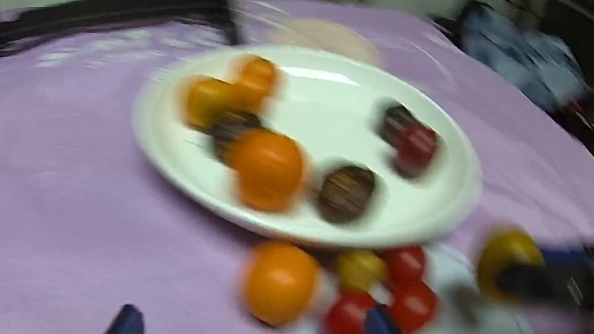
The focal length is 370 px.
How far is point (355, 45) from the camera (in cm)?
45.5
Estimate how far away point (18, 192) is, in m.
0.21
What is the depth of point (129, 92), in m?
0.32
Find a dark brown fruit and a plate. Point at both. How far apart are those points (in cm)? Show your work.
Dark brown fruit: pixel (346, 191), depth ≈ 20.9 cm
Plate: pixel (330, 102), depth ≈ 33.1 cm
Gap in the image plane ≈ 9.4 cm
Depth gap = 33.1 − 20.9 = 12.2 cm
Straight-line distance = √(gap in the image plane² + depth gap²) = √(9.4² + 12.2²) = 15.4 cm
